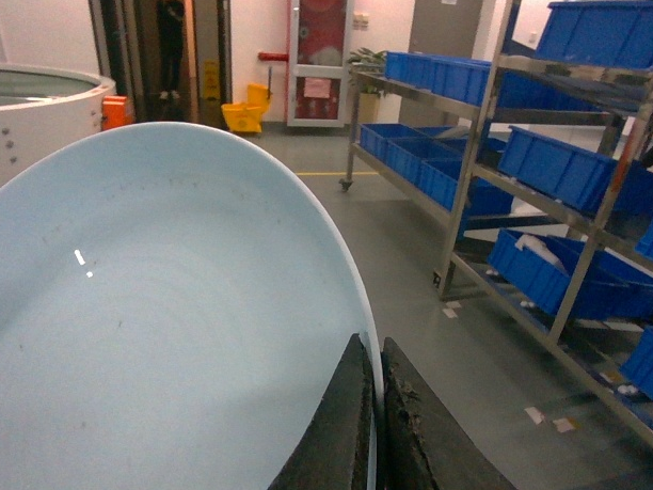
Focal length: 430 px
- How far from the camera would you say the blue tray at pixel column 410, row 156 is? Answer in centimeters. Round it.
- 244 cm
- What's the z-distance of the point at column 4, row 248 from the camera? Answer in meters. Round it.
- 0.15 m
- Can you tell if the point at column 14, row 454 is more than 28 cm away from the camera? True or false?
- false
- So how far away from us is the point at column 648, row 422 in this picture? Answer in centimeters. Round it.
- 114 cm
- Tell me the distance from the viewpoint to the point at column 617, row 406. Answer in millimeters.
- 1213 mm
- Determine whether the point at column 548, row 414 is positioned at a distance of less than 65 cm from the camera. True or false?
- false
